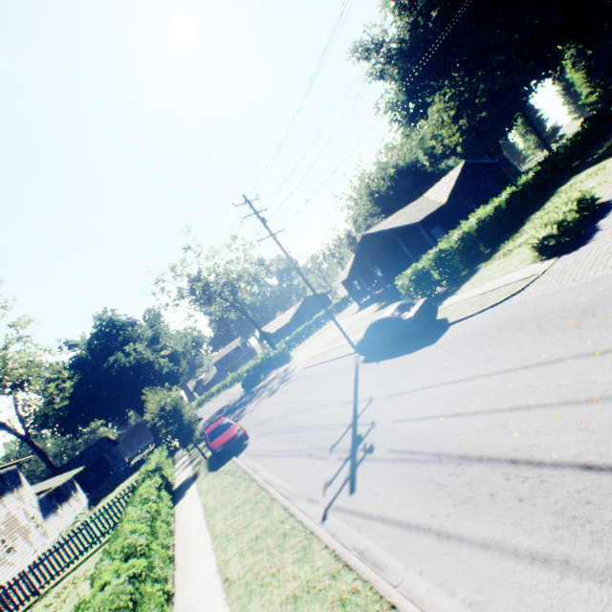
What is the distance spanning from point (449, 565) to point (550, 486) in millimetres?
1706

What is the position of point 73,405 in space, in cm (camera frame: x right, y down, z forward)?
(-3629, 1557, 4769)

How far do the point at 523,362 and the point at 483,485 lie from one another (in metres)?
3.35

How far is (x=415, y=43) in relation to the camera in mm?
38250

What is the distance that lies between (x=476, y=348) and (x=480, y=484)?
4.96 meters

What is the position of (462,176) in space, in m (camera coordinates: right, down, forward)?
(15.14, -12.54, 29.62)

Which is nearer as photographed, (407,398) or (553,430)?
(553,430)

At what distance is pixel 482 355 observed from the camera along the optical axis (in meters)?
8.39

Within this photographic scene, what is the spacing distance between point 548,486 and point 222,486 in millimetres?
11717

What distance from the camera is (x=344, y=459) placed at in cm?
824

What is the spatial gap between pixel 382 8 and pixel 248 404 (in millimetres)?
49156

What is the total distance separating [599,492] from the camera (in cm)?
366

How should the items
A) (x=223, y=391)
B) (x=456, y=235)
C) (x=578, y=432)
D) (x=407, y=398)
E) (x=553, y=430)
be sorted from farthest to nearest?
(x=223, y=391) > (x=456, y=235) > (x=407, y=398) > (x=553, y=430) > (x=578, y=432)

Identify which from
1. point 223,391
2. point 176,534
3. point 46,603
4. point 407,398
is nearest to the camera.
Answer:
point 407,398

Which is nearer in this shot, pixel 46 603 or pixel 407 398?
pixel 407 398

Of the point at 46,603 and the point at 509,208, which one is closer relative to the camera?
the point at 46,603

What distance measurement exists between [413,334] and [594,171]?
66.1 feet

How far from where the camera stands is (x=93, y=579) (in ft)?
22.8

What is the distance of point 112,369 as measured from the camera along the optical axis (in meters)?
52.8

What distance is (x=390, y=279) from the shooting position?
35688 millimetres

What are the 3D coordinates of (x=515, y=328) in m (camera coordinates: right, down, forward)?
(5.84, 0.63, 8.52)

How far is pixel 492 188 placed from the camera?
3334 cm

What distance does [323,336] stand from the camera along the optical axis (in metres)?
40.1
